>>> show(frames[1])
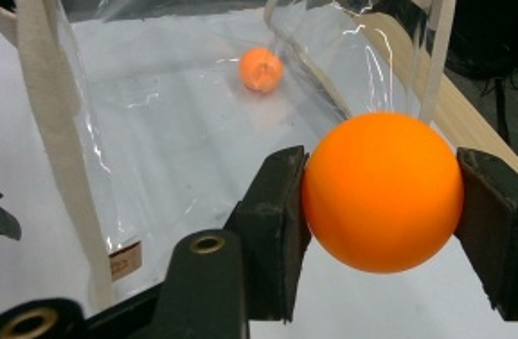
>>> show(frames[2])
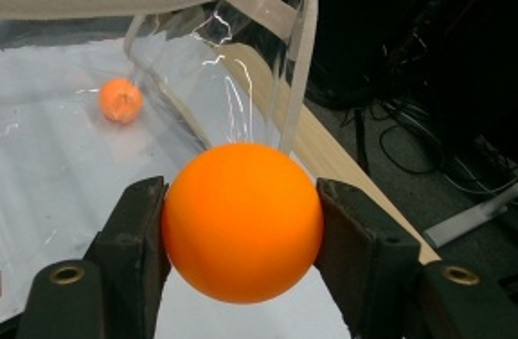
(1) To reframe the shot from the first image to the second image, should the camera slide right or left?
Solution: right
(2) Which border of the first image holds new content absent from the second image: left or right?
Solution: left
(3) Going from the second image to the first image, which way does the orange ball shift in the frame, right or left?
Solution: right
